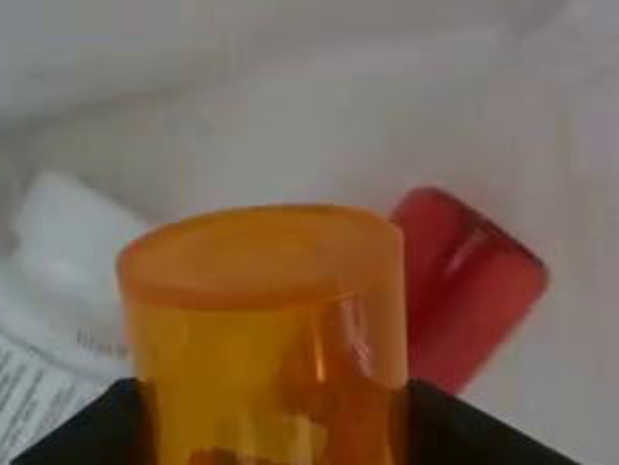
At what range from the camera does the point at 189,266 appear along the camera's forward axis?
99mm

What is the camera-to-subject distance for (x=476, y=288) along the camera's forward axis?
0.584 feet

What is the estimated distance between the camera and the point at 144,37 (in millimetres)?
197

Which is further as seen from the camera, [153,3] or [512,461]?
[153,3]

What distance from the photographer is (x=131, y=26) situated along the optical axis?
196 millimetres

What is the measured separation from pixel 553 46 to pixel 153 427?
16.8 centimetres

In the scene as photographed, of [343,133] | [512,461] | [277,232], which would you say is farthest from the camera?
[343,133]

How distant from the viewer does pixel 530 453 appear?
0.260 ft

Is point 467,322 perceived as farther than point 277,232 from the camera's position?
Yes

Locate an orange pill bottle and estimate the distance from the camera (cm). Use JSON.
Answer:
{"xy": [279, 433], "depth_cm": 8.5}

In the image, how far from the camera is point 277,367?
8.4cm

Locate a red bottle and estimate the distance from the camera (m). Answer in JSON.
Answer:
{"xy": [470, 283], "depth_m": 0.178}

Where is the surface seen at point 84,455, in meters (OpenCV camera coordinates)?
(-0.025, 0.024, 0.071)

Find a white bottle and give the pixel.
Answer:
(9, 373)

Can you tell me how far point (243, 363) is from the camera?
0.275 feet

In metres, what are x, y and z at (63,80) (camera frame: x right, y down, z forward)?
(-0.072, -0.045, 0.197)

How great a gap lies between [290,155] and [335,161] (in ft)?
0.043

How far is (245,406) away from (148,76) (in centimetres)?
13.8

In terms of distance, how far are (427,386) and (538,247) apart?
4.93 inches

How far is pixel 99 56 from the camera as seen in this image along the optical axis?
0.196m
